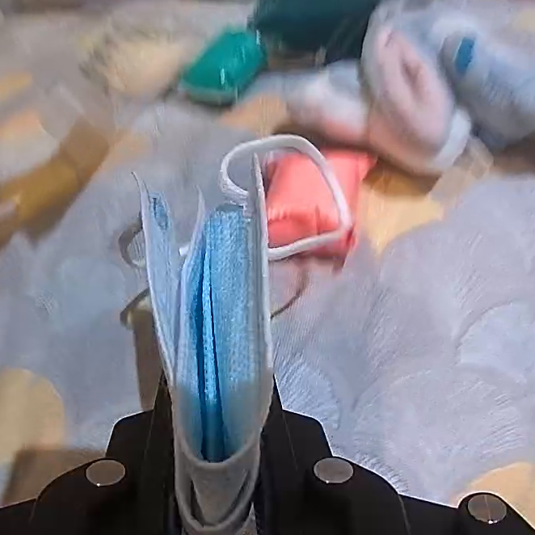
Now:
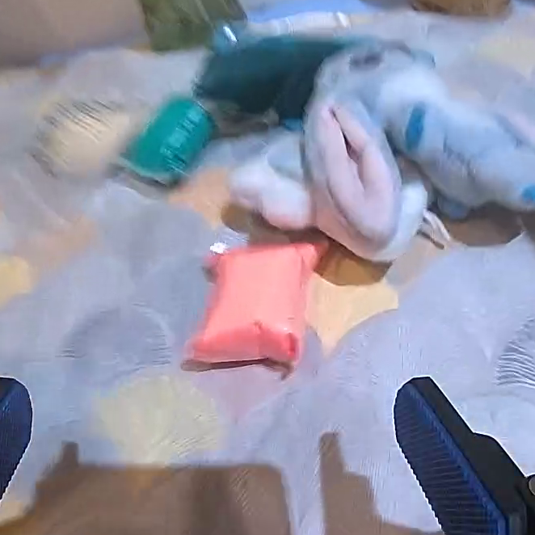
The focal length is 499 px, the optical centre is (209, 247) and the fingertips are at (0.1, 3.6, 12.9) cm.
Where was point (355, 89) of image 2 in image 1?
[411, 21]
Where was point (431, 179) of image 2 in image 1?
[475, 109]
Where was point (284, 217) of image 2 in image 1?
[341, 126]
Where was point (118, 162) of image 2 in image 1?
[171, 84]
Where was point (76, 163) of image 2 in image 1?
[130, 80]
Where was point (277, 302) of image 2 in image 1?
[336, 195]
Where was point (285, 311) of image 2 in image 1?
[343, 206]
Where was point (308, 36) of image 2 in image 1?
out of view
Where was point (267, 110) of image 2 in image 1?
[318, 48]
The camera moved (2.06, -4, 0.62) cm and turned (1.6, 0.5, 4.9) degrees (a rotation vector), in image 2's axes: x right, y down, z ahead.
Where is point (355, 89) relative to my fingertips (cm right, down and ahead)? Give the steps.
Same point in image 1: (411, 21)
Lens distortion: too large to triangulate
Depth by eye ≈ 20.7 cm
Right of the camera ≈ 6.5 cm
Down from the camera ≈ -7.0 cm
Offset = (right, down, depth) − fingertips = (6.5, -7.0, 20.7) − (0.1, 3.6, 12.9) = (6.4, -10.6, 7.8) cm
Is that point where the fingertips would close? no
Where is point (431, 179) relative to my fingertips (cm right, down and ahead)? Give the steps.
Same point in image 1: (475, 109)
Lens distortion: too large to triangulate
Depth by eye ≈ 19.9 cm
Right of the camera ≈ 9.6 cm
Down from the camera ≈ -2.9 cm
Offset = (right, down, depth) − fingertips = (9.6, -2.9, 19.9) − (0.1, 3.6, 12.9) = (9.5, -6.5, 7.0) cm
Is that point where the fingertips would close? no
